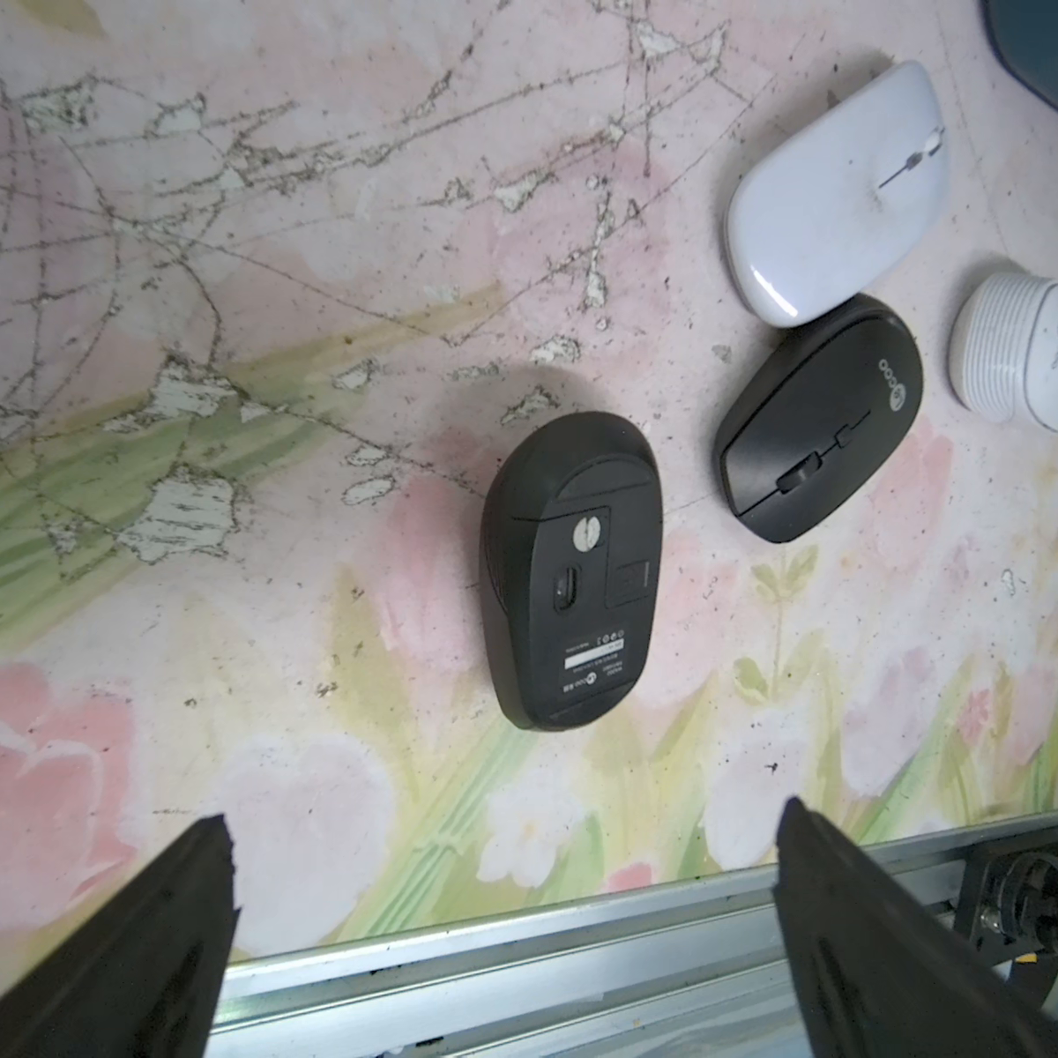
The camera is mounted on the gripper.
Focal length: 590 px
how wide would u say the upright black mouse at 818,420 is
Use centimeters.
about 5.8 centimeters

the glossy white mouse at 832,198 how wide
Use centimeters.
about 5.9 centimeters

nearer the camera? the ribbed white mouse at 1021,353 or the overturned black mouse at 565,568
the overturned black mouse

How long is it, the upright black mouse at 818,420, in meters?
about 0.088 meters

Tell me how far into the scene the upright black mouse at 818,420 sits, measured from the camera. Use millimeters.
about 208 millimeters

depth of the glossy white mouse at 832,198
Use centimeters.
about 20.0 centimeters

